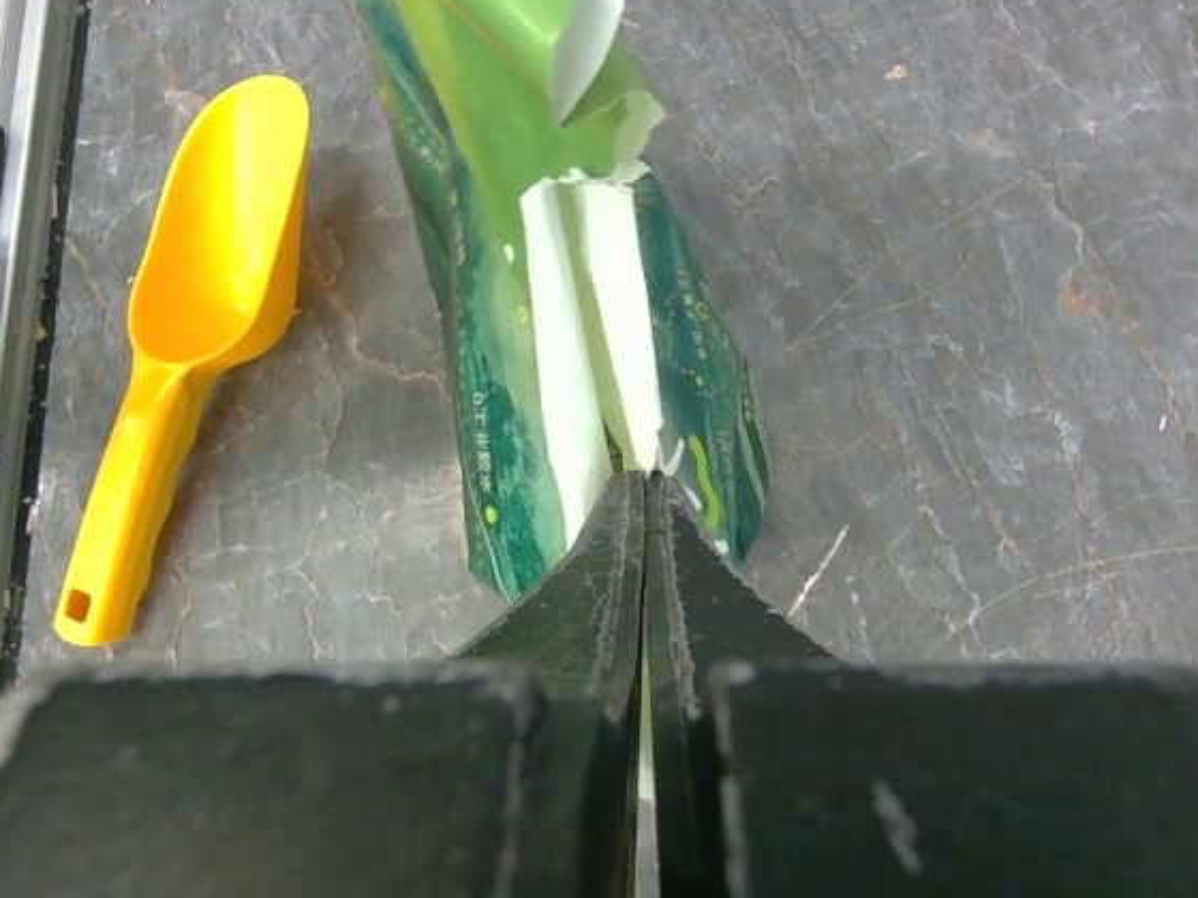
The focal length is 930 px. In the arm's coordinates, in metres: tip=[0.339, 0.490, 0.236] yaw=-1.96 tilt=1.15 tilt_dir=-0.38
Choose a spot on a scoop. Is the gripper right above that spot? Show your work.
Scoop: pixel (210, 311)
Spot straight below the gripper: (659, 577)
Gap right in the image ~ -0.176 m
Gap up in the image ~ 0.102 m
Image right, in the arm's axes = (cos(yaw), sin(yaw)) = (cos(-1.96), sin(-1.96)) = (-0.379, -0.925)
Image up, in the arm's axes = (-sin(yaw), cos(yaw)) = (0.925, -0.379)
Move = gap right * image right + gap up * image up = -0.176 * (-0.379, -0.925) + 0.102 * (0.925, -0.379) = (0.161, 0.124) m
Goal = tip + move = (0.339, 0.490) + (0.161, 0.124) = (0.500, 0.614) m
Distance to move = sqrt(0.161**2 + 0.124**2) = 0.203 m
Lined up (within 0.02 m)? 0.203 >= 0.02, so no
